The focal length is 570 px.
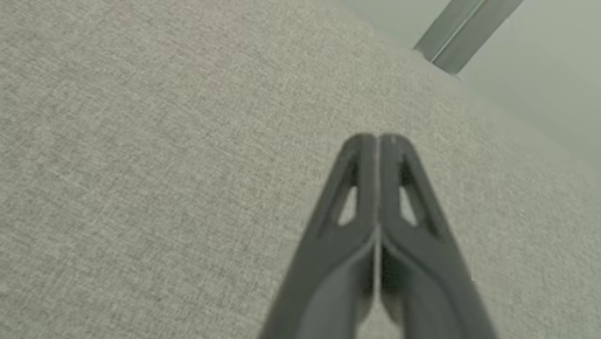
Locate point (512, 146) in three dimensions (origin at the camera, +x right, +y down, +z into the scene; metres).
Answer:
(0.157, -0.017, 0.408)

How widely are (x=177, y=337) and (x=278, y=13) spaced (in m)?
0.23

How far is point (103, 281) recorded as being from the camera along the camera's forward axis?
19.6 centimetres

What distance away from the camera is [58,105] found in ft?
0.76

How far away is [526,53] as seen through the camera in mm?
728

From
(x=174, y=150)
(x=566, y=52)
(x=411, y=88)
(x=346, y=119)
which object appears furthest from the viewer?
(x=566, y=52)

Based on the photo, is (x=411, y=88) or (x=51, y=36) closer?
(x=51, y=36)

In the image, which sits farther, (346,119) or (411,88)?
(411,88)

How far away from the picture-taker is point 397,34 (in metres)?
0.75

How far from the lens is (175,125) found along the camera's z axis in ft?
0.83

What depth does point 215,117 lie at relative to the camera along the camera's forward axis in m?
0.27

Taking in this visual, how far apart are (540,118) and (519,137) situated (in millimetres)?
396

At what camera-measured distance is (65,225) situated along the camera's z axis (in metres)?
0.20

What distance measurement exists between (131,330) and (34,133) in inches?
3.26

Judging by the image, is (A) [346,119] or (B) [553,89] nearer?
(A) [346,119]

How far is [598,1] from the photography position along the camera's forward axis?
2.186ft

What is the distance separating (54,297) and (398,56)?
0.974 ft

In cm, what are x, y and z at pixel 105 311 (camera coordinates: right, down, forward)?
(-6.1, 4.4, 19.1)

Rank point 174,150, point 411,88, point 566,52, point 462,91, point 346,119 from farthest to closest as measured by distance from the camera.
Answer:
point 566,52
point 462,91
point 411,88
point 346,119
point 174,150

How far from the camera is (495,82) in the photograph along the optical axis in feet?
2.50

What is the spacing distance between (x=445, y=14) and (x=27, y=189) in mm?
629

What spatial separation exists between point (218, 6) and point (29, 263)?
0.19m

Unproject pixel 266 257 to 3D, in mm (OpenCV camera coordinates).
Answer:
(-13, 34, 230)
